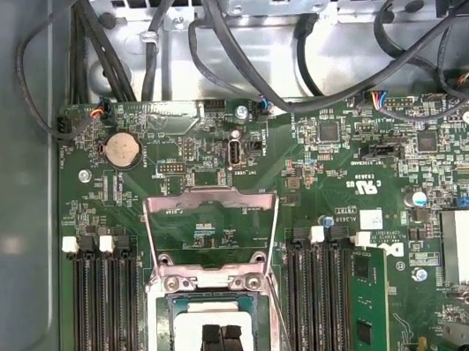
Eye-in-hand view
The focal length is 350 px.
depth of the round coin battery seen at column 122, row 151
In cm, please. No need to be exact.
approx. 20 cm

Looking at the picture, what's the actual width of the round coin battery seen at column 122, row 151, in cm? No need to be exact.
approx. 2 cm

